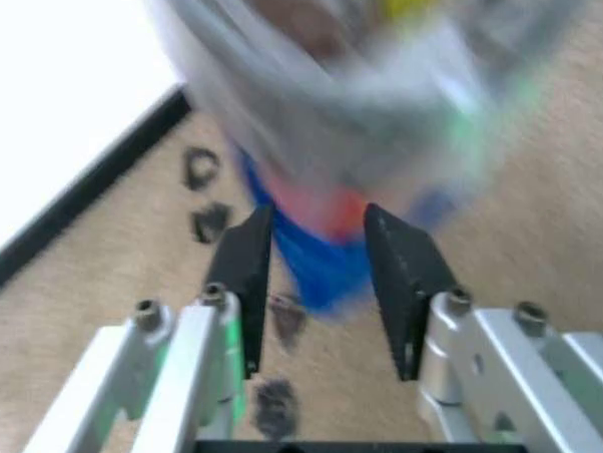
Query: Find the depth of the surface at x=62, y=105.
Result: 43.7 centimeters
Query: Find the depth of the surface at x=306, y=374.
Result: 40.1 centimeters
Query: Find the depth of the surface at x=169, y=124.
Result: 53.8 centimeters
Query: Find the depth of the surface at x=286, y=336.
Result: 41.9 centimeters
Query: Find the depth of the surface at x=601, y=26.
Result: 45.9 centimeters
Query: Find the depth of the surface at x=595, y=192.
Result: 39.6 centimeters
